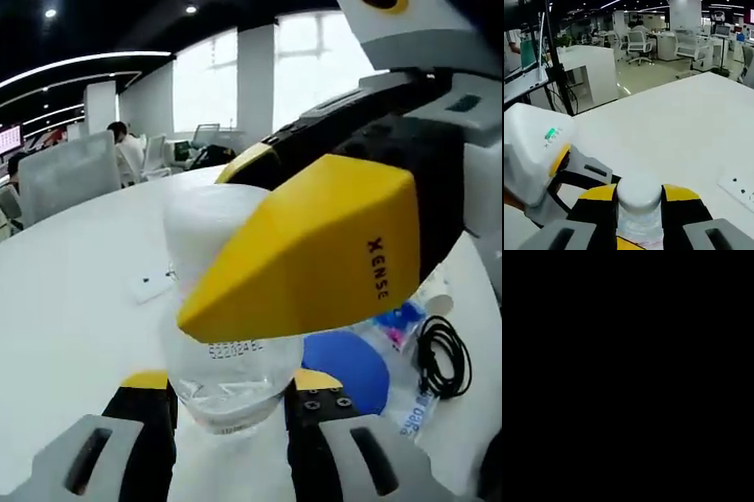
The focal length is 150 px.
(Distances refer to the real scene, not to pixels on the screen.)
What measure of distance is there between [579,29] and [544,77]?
5163 mm

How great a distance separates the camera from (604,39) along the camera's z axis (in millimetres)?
4492

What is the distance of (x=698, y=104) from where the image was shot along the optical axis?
0.53 m

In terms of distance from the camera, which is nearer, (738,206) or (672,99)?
(738,206)

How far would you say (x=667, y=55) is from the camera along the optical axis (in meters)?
3.47

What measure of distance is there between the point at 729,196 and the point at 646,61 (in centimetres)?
390.5

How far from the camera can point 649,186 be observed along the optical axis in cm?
10.4

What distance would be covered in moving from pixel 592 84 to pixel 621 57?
95.56 inches

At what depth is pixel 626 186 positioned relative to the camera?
0.11 meters

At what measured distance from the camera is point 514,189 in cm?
7.8

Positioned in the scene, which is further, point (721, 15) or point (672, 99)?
point (721, 15)

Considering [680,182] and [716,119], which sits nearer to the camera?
[680,182]

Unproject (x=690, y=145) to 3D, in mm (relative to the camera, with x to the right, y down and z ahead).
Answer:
(156, 55, 368)

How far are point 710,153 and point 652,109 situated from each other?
25.4 centimetres

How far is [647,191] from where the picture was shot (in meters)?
0.10

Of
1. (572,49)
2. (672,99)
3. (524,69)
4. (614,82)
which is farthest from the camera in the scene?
(572,49)

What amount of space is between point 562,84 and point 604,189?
27.64 inches

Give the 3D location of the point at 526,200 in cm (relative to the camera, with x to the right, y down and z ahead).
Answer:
(-7.4, 5.5, 8.2)

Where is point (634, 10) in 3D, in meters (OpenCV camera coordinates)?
(0.158, -4.147, 4.462)

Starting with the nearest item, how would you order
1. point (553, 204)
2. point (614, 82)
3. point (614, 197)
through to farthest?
point (614, 197) → point (553, 204) → point (614, 82)

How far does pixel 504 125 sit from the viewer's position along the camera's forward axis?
7.6 cm

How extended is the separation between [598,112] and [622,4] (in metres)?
5.71

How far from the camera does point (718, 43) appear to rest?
8.689ft
